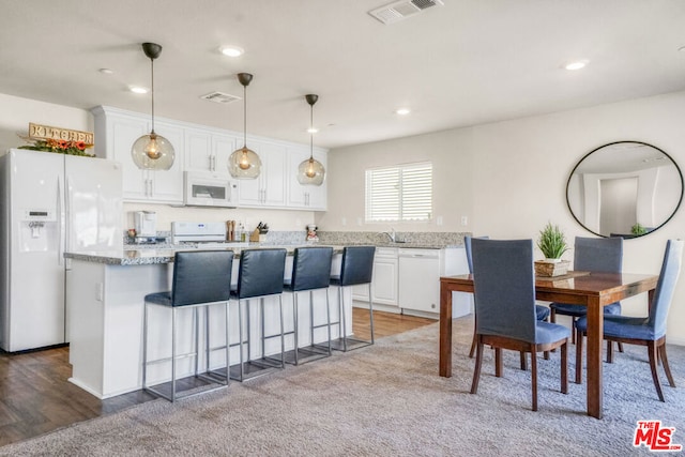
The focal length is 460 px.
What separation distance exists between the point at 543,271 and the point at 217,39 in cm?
272

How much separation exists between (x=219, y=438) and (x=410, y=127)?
14.1 ft

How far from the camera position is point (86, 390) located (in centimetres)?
290

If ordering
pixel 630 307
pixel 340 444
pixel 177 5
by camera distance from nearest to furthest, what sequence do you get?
1. pixel 340 444
2. pixel 177 5
3. pixel 630 307

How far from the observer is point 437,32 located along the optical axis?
9.61 ft

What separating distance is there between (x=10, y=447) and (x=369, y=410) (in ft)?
5.80

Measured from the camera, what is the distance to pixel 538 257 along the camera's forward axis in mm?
4996

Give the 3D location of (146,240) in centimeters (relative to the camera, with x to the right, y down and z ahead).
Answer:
(-218, 13, 509)

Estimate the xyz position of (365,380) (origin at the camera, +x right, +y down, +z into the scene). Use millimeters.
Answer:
(157, 1034, 3115)

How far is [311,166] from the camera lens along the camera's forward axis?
4227 mm

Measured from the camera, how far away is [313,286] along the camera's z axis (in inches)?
141

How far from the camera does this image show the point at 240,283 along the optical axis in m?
3.05

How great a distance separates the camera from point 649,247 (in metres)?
4.34

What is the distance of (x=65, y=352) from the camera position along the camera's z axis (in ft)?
12.7

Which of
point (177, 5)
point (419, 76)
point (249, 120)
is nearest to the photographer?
point (177, 5)

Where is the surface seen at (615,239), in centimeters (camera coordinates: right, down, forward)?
(228, 9, 383)

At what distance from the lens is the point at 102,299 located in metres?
2.76

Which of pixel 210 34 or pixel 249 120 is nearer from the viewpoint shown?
pixel 210 34

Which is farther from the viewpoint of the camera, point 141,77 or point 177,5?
point 141,77

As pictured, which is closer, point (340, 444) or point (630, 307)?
point (340, 444)

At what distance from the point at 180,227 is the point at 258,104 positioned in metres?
1.90

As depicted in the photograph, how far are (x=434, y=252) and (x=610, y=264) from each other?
6.19 ft

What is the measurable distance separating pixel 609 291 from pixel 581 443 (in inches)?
34.2
